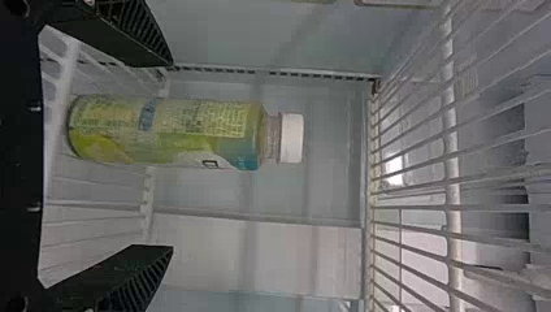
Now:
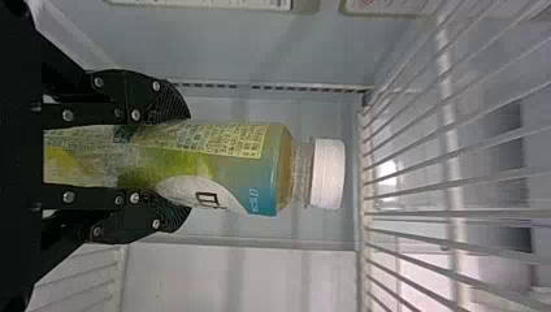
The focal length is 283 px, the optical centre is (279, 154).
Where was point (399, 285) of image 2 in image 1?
[401, 253]
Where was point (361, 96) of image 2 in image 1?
[371, 85]
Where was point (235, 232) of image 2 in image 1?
[250, 207]
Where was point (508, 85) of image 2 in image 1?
[512, 76]
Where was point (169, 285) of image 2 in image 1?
[188, 252]
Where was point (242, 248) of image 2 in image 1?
[254, 222]
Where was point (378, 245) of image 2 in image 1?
[382, 220]
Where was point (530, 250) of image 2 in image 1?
[528, 236]
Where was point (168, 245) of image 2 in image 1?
[187, 216]
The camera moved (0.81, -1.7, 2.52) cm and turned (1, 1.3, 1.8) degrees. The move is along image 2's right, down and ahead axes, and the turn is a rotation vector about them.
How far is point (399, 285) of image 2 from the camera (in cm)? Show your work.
In image 1: (401, 253)
Lens distortion: small
Corrected for the turn = (401, 253) rotated by (-1, -1.3, -1.8) degrees = (397, 254)
Shift in y = 254 − 285 = -31 px
Pixels from centre = 254 − 154 = 100 px
Depth = (focal length × move down − pixels from centre × move ahead) ÷ shift = (283 × (-1.7) − 100 × 2.52) ÷ (-31) = (-481.1 − 252) ÷ (-31) = -733.1 ÷ (-31) = 23.6 cm
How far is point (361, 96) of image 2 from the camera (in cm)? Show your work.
In image 1: (371, 85)
Lens distortion: small
Corrected for the turn = (371, 85) rotated by (-1, -1.3, -1.8) degrees = (361, 88)
Shift in y = 88 − 96 = -8 px, too small to triangulate
Estimated depth ≈ 34.8 cm
